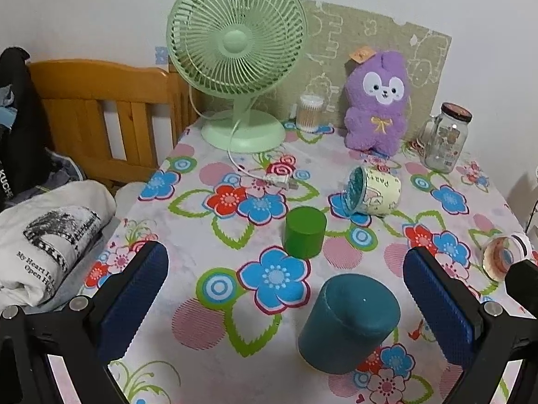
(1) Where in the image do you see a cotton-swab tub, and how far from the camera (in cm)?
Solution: (310, 113), 61 centimeters
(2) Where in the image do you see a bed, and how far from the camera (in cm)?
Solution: (89, 75), 58 centimeters
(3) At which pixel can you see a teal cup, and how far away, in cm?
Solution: (348, 325), 16 centimeters
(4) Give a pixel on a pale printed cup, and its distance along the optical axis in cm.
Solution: (373, 194), 38 centimeters
